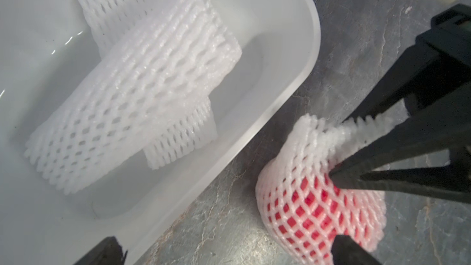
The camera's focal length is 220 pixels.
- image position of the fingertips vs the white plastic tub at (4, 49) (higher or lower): Lower.
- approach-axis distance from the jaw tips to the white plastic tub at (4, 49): 0.093 metres.
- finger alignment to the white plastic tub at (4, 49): Left: 0.149 metres / up: 0.065 metres.
